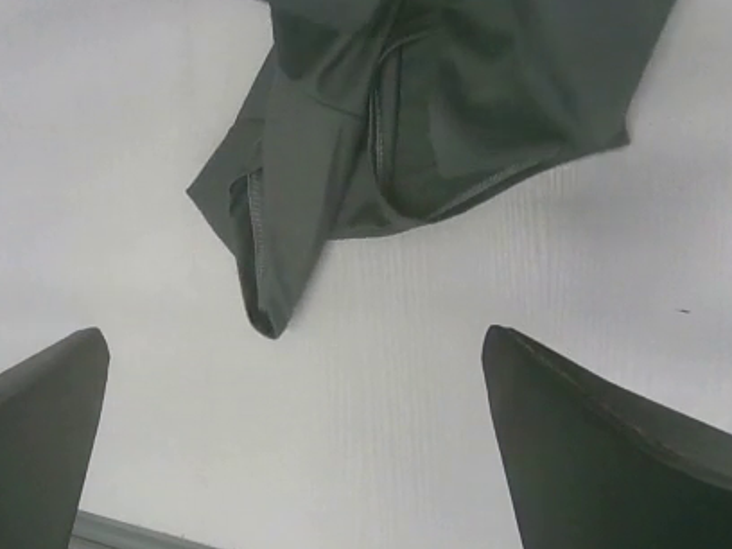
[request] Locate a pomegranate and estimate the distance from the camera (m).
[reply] can't see any pomegranate
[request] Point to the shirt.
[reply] 440,90
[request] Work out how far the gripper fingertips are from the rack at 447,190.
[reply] not visible
